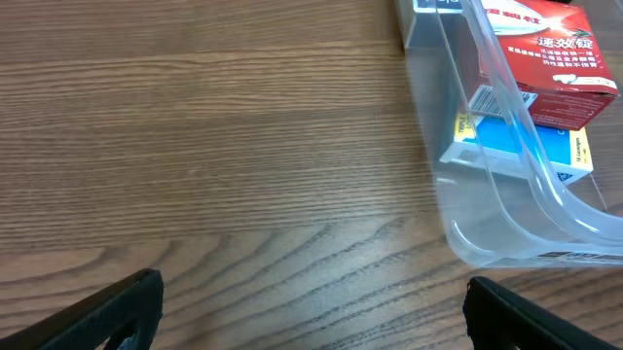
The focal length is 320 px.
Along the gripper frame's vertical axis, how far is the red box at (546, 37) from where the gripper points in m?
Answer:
Up: 0.064 m.
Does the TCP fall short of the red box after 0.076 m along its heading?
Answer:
Yes.
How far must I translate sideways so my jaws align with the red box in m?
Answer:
Right: 0.140 m.
